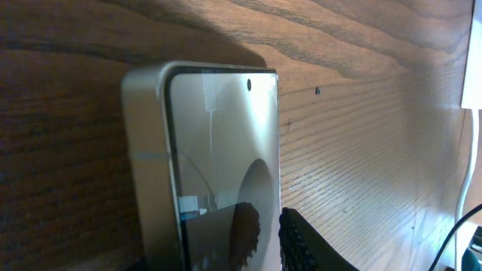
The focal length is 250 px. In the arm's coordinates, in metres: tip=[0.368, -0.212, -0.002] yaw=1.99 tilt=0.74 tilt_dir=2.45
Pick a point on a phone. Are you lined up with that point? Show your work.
Phone: at (199, 106)
Where the gripper would land if it went straight down: (240, 222)
Gap right in the image ≈ -0.021 m
Gap up in the image ≈ 0.044 m
Image right, in the arm's axes = (cos(yaw), sin(yaw)) = (cos(1.99), sin(1.99)) = (-0.407, 0.913)
Image up, in the arm's axes = (-sin(yaw), cos(yaw)) = (-0.913, -0.407)
Move = gap right * image right + gap up * image up = -0.021 * (-0.407, 0.913) + 0.044 * (-0.913, -0.407) = (-0.032, -0.037) m
Target = tip + move = (0.368, -0.212) + (-0.032, -0.037) = (0.336, -0.249) m
Distance to move = sqrt((-0.032)^2 + (-0.037)^2) = 0.049 m
Lined up (within 0.02 m)? 0.049 >= 0.02, so no
